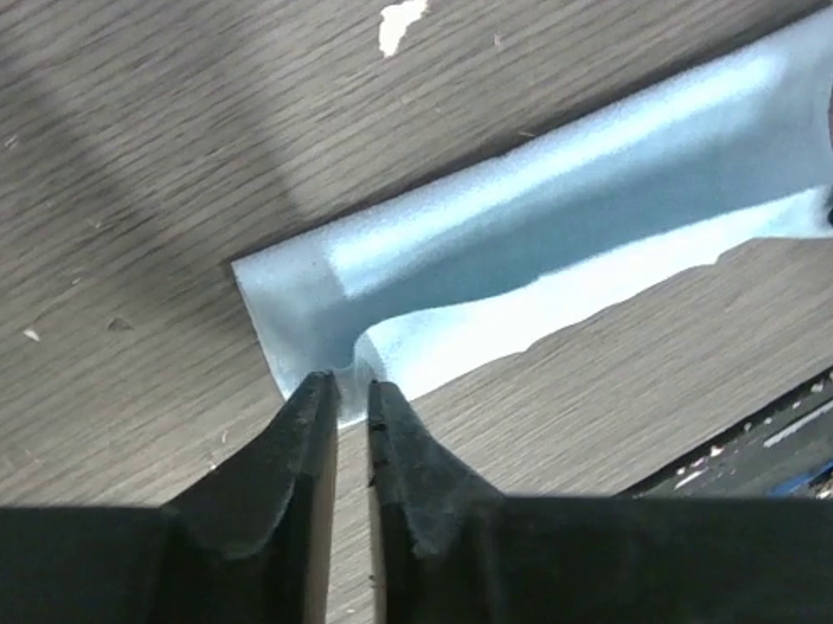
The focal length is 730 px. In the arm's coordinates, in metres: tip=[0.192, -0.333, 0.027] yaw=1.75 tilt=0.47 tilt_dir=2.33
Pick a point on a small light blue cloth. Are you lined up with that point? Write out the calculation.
Small light blue cloth: at (421, 288)
Going straight down, the gripper lands at: (331, 362)
Error right in the picture ≈ 0.021 m
Error up in the picture ≈ 0.015 m
Picture right, in the arm's axes = (cos(yaw), sin(yaw)) = (cos(1.75), sin(1.75)) = (-0.178, 0.984)
Picture up, in the arm's axes = (-sin(yaw), cos(yaw)) = (-0.984, -0.178)
Move = error right × picture right + error up × picture up = 0.021 × (-0.178, 0.984) + 0.015 × (-0.984, -0.178) = (-0.018, 0.018) m
Target = tip + move = (0.192, -0.333) + (-0.018, 0.018) = (0.174, -0.315) m
Distance to move = √((-0.018)² + 0.018²) = 0.025 m
Lined up (within 0.02 m)? 0.025 ≥ 0.02, so no
